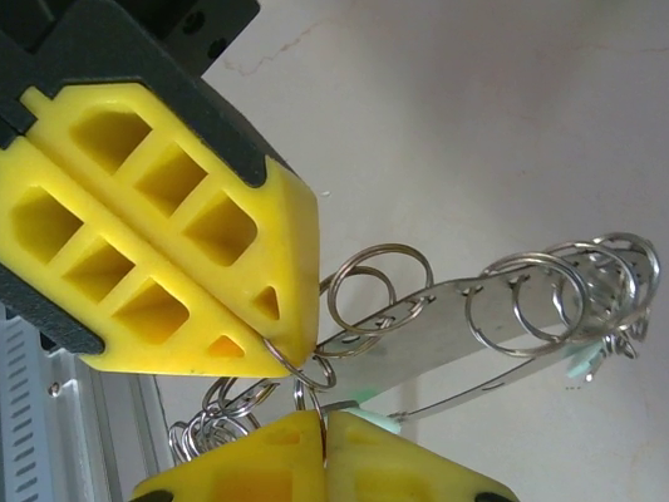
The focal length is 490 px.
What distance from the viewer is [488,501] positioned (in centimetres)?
6.2

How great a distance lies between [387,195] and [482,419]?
0.510 feet

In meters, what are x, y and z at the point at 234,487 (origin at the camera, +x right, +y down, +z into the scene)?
(-0.015, 0.034, 0.070)

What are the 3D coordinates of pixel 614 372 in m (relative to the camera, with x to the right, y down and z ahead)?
(0.143, 0.062, 0.253)

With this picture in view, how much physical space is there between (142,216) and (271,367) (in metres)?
0.036

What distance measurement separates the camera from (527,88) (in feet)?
1.122

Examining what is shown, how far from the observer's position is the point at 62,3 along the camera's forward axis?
0.078m

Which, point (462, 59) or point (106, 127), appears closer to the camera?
point (106, 127)

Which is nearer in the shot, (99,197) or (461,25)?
(99,197)

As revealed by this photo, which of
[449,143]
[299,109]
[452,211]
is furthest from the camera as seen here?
[299,109]

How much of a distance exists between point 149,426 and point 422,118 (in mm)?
283

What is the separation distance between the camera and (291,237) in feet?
0.288

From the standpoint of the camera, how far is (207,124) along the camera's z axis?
80 mm

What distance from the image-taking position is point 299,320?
0.091 meters

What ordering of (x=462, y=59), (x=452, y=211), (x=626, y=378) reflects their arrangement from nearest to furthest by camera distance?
(x=626, y=378) < (x=452, y=211) < (x=462, y=59)

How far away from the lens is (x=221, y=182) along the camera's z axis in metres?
0.082

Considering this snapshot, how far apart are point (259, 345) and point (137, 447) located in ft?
0.909

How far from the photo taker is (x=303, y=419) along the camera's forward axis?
0.279 ft

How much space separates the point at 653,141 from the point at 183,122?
12.22 inches

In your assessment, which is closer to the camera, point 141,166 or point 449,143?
point 141,166

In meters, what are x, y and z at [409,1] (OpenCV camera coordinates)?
(0.062, -0.206, 0.412)

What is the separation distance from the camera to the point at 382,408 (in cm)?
27.9

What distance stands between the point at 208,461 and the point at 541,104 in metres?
0.332
